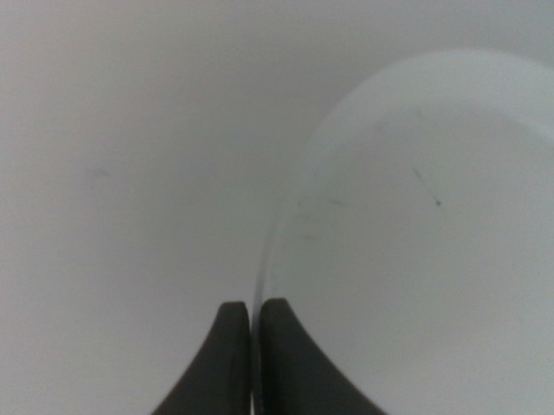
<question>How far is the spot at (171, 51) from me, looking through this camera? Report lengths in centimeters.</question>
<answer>Around 28.8 centimeters.</answer>
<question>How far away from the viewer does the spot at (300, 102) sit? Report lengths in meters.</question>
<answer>Around 0.288 meters.</answer>
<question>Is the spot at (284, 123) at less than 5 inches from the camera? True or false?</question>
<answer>False.</answer>
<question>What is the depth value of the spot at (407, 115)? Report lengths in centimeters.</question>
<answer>Around 17.4 centimeters.</answer>
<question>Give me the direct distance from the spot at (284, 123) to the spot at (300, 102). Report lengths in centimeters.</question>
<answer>Around 1.7 centimeters.</answer>
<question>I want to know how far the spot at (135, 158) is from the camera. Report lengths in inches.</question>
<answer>Around 10.4 inches.</answer>
